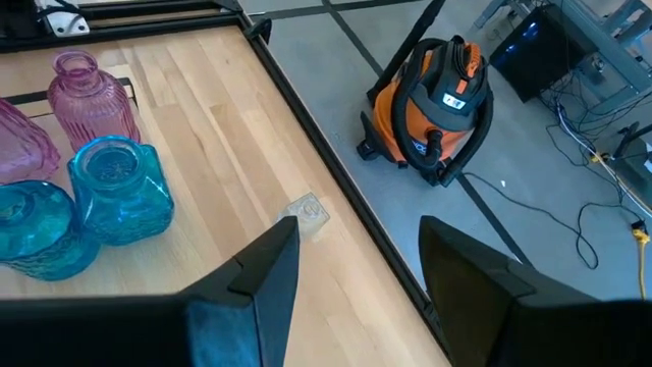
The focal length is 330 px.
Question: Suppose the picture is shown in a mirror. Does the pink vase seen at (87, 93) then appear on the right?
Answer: yes

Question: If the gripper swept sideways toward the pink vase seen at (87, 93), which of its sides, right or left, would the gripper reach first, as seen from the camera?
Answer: right

